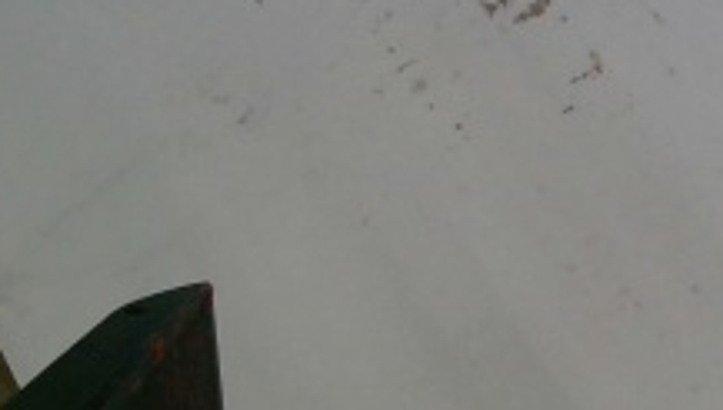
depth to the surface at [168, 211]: 26.4 cm
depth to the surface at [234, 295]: 24.9 cm
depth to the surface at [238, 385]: 23.9 cm
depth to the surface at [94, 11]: 29.7 cm
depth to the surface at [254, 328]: 24.4 cm
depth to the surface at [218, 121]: 27.2 cm
